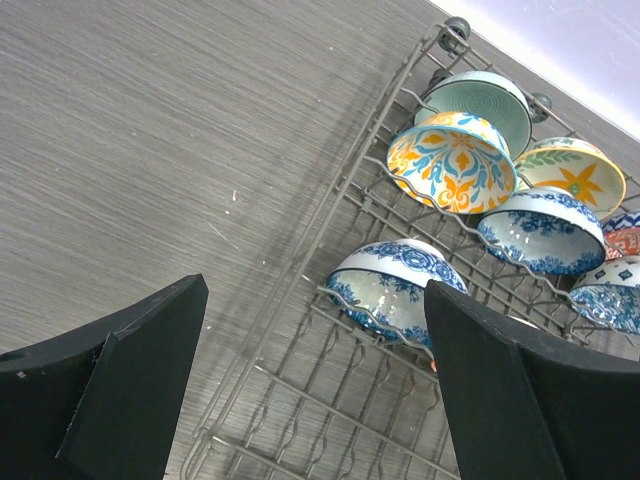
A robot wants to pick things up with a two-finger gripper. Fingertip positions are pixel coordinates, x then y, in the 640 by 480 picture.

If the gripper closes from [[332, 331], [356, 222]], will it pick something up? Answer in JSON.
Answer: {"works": false, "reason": "slips"}

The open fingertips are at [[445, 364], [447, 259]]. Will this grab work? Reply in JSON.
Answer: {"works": true}

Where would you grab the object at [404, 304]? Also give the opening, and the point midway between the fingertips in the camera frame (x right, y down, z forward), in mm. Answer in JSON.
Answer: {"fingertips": [[420, 356], [432, 250]], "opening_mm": 80, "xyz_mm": [79, 44, 288]}

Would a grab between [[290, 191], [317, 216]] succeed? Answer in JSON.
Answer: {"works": false, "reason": "misses"}

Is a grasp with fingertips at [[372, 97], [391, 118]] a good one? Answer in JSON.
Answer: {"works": true}

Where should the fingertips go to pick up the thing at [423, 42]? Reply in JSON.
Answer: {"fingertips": [[366, 104], [390, 120]]}

